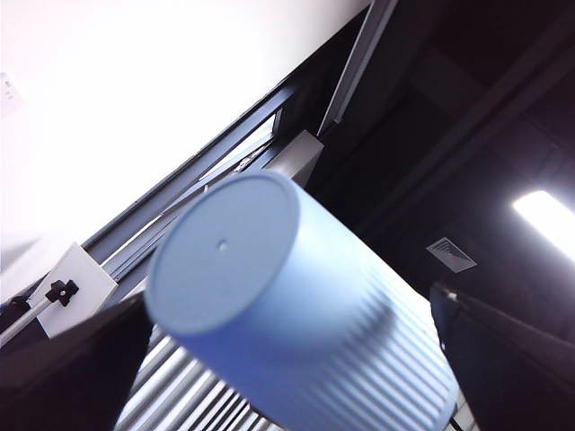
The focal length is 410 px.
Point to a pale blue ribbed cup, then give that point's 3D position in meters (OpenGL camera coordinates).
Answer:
(296, 313), at (0.001, -0.023, -0.097)

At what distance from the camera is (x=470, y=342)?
9.8cm

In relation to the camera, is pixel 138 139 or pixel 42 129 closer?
pixel 42 129

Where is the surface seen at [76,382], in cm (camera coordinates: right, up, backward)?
(-4.3, -3.3, -8.2)

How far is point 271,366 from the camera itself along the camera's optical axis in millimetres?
100

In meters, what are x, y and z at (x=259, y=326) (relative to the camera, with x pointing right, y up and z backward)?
(-0.008, -0.026, -0.095)

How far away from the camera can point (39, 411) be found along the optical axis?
0.07 meters

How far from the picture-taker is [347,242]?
113 mm

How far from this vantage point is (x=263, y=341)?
0.317ft

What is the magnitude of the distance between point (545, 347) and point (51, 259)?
1601 millimetres

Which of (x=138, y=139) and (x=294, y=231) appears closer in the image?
(x=294, y=231)

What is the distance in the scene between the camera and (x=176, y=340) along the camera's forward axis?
99 mm

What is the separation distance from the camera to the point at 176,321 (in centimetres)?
9.8

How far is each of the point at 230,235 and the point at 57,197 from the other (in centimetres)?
126.0

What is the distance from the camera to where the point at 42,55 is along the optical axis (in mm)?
816

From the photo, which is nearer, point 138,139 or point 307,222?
point 307,222

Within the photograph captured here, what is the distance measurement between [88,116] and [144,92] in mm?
170

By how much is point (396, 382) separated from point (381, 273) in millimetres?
29
